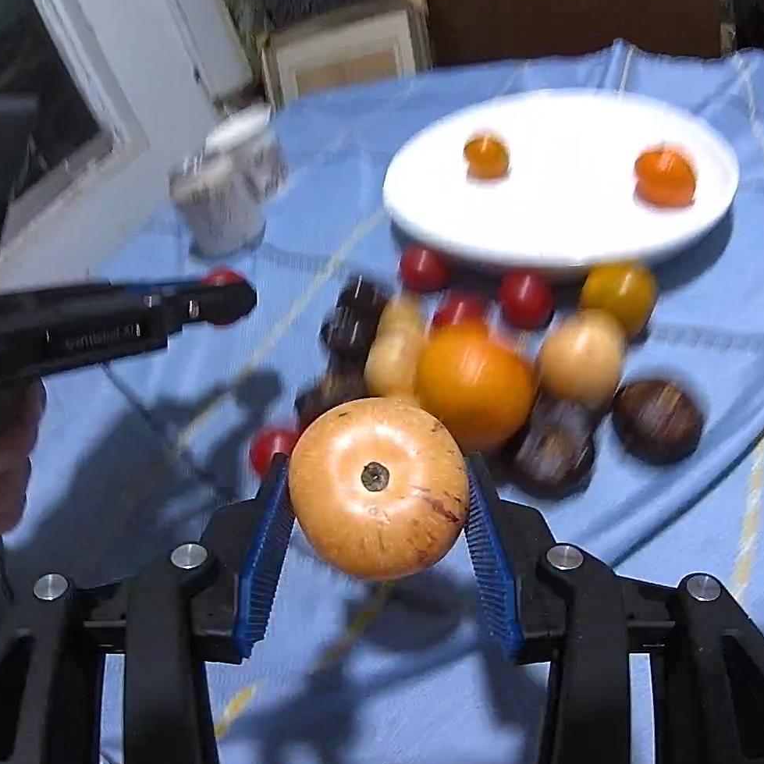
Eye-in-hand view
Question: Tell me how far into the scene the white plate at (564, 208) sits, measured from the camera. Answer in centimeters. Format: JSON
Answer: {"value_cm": 30.2}

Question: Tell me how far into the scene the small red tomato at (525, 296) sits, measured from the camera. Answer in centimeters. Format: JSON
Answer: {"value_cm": 23.5}

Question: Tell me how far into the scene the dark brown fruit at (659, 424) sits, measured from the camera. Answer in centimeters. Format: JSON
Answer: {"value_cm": 16.6}

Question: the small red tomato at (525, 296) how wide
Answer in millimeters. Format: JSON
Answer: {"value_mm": 28}

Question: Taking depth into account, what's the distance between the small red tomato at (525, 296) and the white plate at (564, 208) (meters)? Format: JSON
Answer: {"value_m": 0.109}

